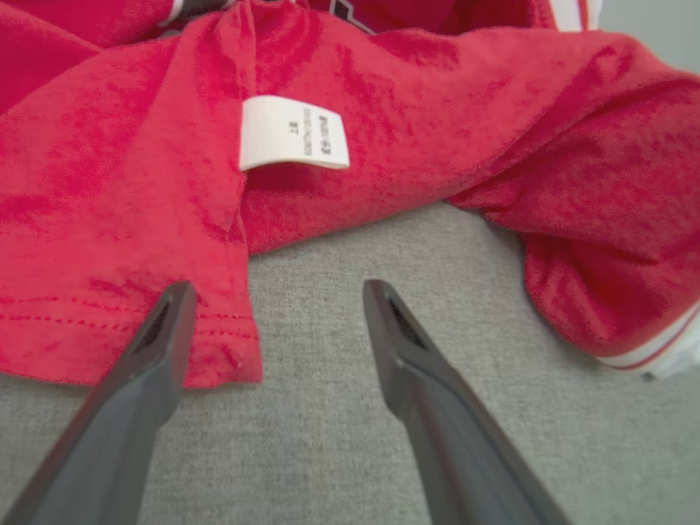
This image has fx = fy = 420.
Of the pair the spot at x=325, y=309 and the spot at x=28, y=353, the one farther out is the spot at x=325, y=309.
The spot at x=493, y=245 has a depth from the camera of 19.3cm.
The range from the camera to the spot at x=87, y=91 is 10.6cm.
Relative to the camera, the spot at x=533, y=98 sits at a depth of 15.8cm.
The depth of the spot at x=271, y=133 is 11.6cm.
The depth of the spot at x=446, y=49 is 15.2cm.
